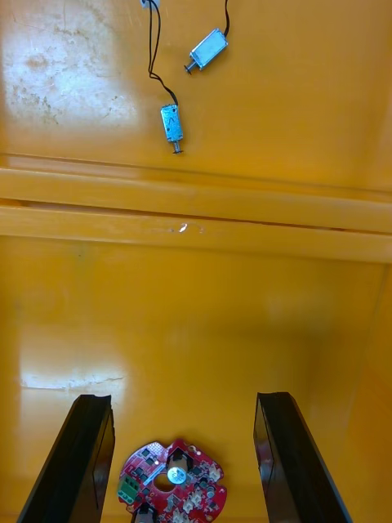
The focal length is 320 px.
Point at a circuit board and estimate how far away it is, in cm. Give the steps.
Position in the image: (202, 494)
Opposite edges: (120, 481), (218, 481)
Size in pixels = 218 - 120 = 98 px
Real size ~ 8.2 cm
Distance from the camera = focal length * real size / size in pixels = 320 * 8.2 / 98 = 26.8 cm
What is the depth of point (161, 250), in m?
0.23
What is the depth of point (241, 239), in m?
0.16
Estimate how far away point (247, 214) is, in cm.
15.7
